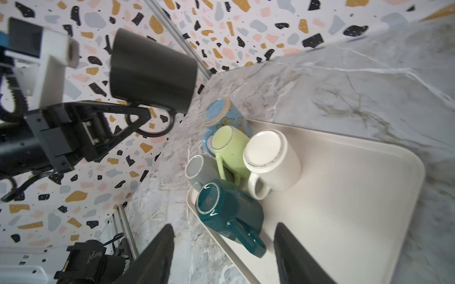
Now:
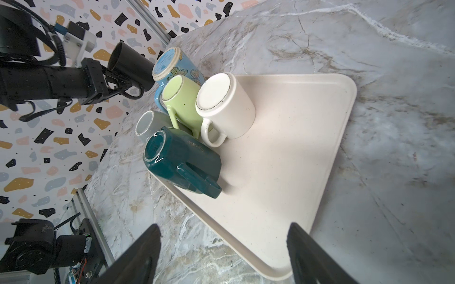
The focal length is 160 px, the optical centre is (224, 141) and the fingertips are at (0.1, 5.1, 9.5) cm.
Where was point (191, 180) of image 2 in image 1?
[238, 237]
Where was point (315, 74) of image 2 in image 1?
[372, 141]
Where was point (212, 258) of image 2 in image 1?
out of view
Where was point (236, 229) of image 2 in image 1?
out of view
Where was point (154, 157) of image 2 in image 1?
[208, 210]
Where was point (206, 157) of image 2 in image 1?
[251, 211]
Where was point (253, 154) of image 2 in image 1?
[300, 214]
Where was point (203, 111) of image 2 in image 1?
[253, 167]
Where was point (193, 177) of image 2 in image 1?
[241, 234]
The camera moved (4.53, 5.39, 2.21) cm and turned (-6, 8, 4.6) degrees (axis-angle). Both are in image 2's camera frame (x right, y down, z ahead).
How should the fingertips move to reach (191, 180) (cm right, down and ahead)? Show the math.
In image 1: (238, 237)
Lens distortion: small, but non-square pixels can throw off triangulation
Estimated depth ≈ 22.2 cm
Right of the camera ≈ -4.6 cm
Down from the camera ≈ 5.1 cm
From the fingertips = (right, down, depth) - fingertips = (-4.6, 5.1, 22.2) - (0.1, 5.1, 9.5) = (-4.7, 0.0, 12.7) cm
Between the fingers? no
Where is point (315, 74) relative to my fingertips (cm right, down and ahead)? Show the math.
In image 1: (372, 141)
Lens distortion: small, but non-square pixels can throw off triangulation
Estimated depth ≈ 24.9 cm
Right of the camera ≈ 14.2 cm
Down from the camera ≈ -9.7 cm
From the fingertips = (right, down, depth) - fingertips = (14.2, -9.7, 24.9) - (0.1, 5.1, 9.5) = (14.1, -14.8, 15.4) cm
Between the fingers? no
